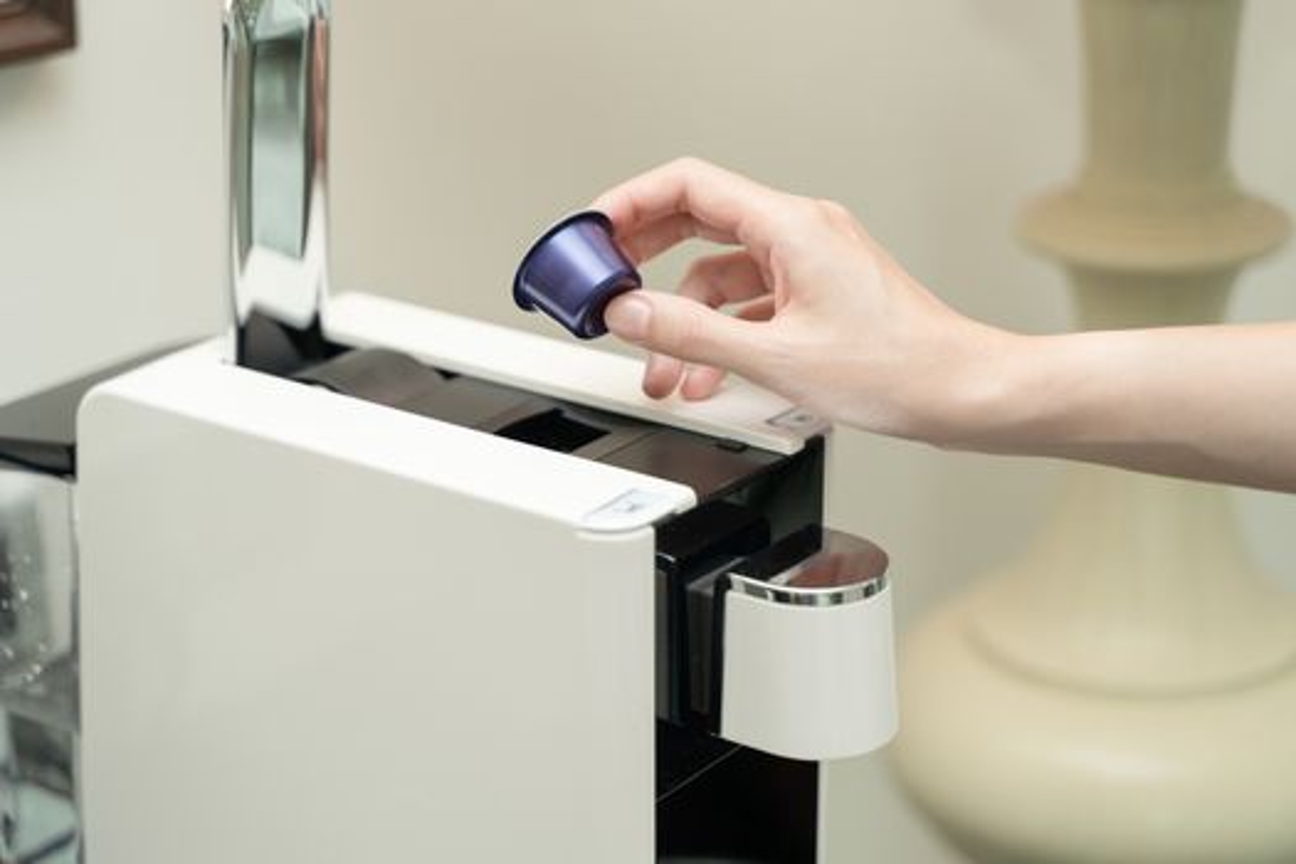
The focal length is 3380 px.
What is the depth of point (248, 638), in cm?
91.8
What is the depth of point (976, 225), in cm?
125.6
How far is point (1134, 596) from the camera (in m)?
1.142
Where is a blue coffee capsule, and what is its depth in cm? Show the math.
Location: (576, 272)
Edges: (546, 314), (610, 220)
Size in the image = √((610 − 546)² + (314 − 220)²) = 114 px
Real size ≈ 3.0 cm
Depth = focal length × real size / size in the image = 3380 × 3.0 / 114 = 88.9 cm
